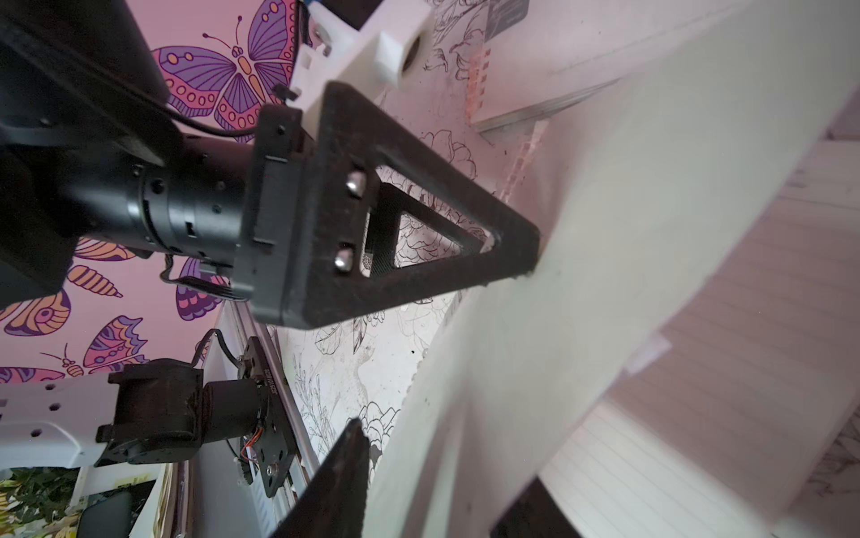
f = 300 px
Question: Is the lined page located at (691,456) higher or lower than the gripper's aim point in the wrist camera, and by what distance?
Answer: 2.9 cm down

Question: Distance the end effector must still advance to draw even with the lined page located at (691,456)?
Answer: 1.3 cm

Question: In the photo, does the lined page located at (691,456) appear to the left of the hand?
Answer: no

